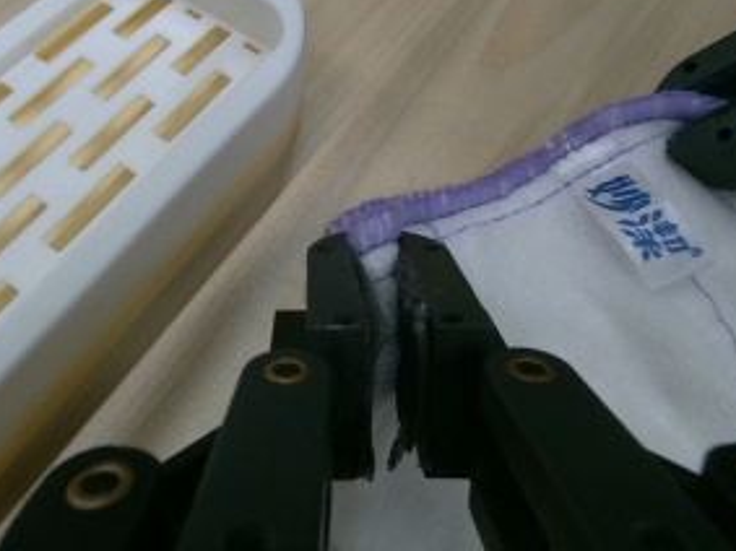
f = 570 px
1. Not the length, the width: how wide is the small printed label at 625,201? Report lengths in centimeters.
1.1 cm
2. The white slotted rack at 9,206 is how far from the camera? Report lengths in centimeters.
11.1 cm
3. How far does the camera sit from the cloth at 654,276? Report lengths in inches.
3.7 in
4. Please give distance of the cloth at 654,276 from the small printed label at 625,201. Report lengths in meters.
0.014 m
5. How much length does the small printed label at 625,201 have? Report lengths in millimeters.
22 mm
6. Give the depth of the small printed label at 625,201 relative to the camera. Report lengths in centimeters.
9.9 cm
